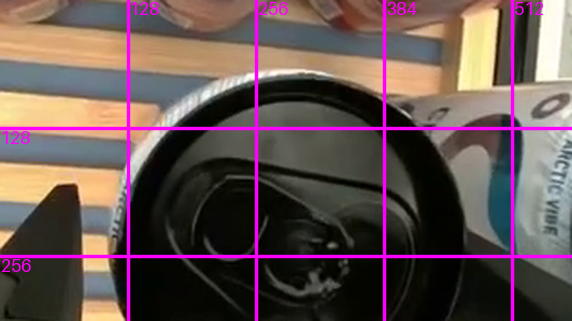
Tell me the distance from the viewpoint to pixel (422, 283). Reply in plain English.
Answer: The camera is 9 centimetres from pixel (422, 283).
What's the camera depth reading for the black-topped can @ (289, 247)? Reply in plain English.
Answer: About 8 centimetres from the camera.
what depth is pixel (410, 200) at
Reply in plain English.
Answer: Its depth is about 9 centimetres.
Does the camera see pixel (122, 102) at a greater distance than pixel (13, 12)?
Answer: Yes.
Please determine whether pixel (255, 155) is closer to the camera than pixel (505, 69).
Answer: Yes.
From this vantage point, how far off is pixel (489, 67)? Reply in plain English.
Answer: Roughly 25 centimetres from the viewpoint.
